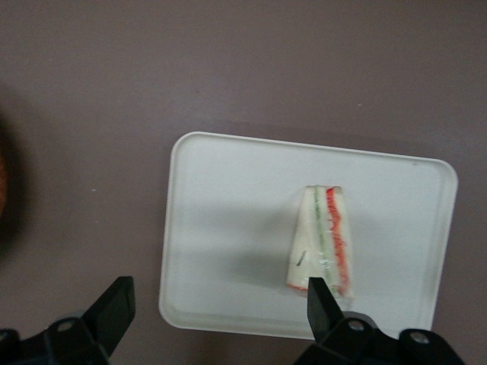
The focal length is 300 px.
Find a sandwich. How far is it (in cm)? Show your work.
Position in the image: (323, 239)
Opposite edges: (292, 244), (351, 244)
Span in the image = 351 − 292 = 59 px
Physical span ≈ 7.7 cm
Distance = focal length × physical span ÷ span in the image = 300 × 7.7 ÷ 59 = 39.2 cm
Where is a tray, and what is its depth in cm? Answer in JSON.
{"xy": [229, 191], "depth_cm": 39.1}
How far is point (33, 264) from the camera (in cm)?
39.5
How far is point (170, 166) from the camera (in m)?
0.387
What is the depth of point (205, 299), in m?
0.405
